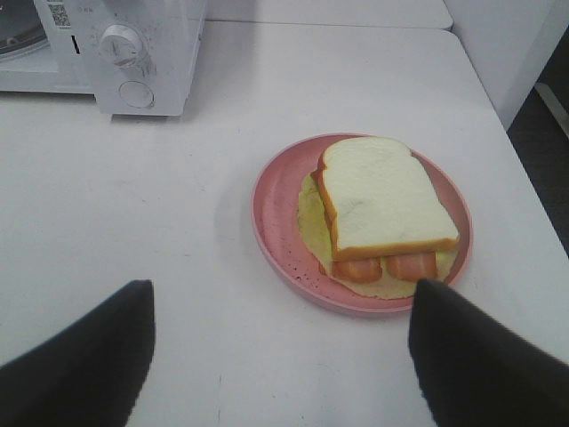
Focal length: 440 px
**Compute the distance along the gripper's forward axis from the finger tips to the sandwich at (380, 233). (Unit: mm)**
Roughly 237 millimetres

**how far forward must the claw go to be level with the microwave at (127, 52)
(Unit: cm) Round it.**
Roughly 36 centimetres

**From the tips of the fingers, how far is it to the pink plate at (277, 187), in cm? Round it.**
Roughly 34 centimetres

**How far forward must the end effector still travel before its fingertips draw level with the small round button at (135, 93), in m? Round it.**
Roughly 0.40 metres

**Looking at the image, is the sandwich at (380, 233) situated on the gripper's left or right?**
Right

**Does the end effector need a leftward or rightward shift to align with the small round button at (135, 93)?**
Left

